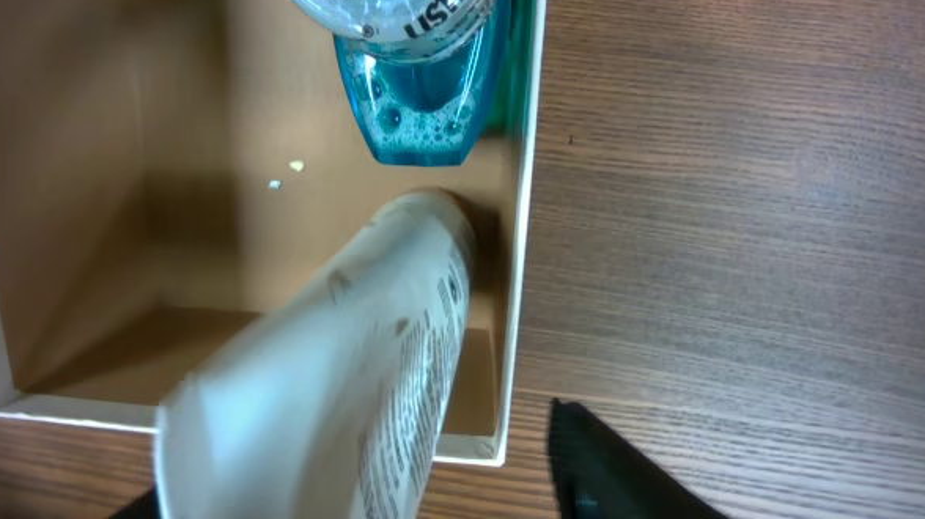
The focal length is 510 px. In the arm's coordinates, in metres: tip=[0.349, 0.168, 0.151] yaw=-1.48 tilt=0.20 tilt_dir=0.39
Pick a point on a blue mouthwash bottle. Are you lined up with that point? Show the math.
Blue mouthwash bottle: at (412, 7)
Going straight down, the gripper lands at: (453, 227)
Error right in the picture ≈ -0.002 m
Error up in the picture ≈ 0.068 m
Picture right, in the arm's axes = (cos(yaw), sin(yaw)) = (cos(-1.48), sin(-1.48)) = (0.091, -0.996)
Picture up, in the arm's axes = (-sin(yaw), cos(yaw)) = (0.996, 0.091)
Move = error right × picture right + error up × picture up = -0.002 × (0.091, -0.996) + 0.068 × (0.996, 0.091) = (0.068, 0.008) m
Goal = tip + move = (0.349, 0.168) + (0.068, 0.008) = (0.417, 0.176) m
Distance to move = √(0.068² + 0.008²) = 0.068 m
Lined up (within 0.02 m)? 0.068 ≥ 0.02, so no
